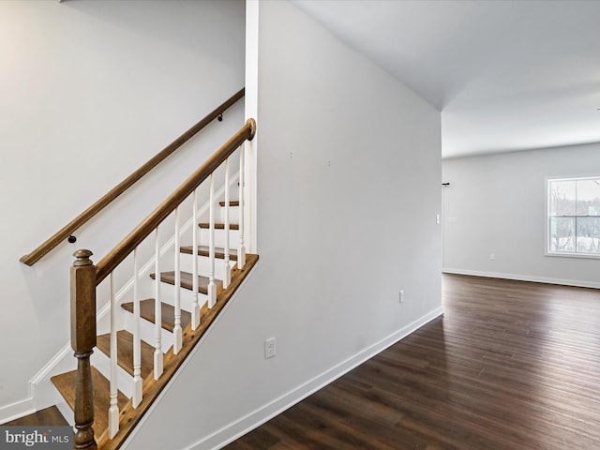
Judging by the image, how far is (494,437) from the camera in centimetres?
185

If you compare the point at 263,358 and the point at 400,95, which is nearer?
the point at 263,358

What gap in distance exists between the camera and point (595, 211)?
5902 mm

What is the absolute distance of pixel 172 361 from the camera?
5.20 ft

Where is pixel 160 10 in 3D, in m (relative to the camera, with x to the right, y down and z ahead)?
(-1.10, -1.70, 2.63)

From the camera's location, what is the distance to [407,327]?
3.48 metres

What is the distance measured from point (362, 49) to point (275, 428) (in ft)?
9.23

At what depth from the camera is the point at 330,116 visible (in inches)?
97.7

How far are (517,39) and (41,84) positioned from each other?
3.34m

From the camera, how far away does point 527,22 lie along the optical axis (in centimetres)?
227

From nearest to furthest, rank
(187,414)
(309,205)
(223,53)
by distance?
1. (187,414)
2. (309,205)
3. (223,53)

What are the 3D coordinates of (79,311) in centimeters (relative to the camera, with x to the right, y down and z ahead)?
(-82, 32, 123)

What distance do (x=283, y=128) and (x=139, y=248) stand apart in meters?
1.45

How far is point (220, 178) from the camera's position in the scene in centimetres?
313

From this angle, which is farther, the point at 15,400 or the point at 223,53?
the point at 223,53

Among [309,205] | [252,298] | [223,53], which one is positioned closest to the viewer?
[252,298]

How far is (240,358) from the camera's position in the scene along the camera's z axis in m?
1.87

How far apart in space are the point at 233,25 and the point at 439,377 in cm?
354

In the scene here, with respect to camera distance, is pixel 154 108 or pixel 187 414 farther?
pixel 154 108

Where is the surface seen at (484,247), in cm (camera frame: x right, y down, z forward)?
(386, 48, 696)

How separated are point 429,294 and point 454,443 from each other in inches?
91.4

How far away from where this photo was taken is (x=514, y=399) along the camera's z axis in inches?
87.3

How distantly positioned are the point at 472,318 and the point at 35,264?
434cm
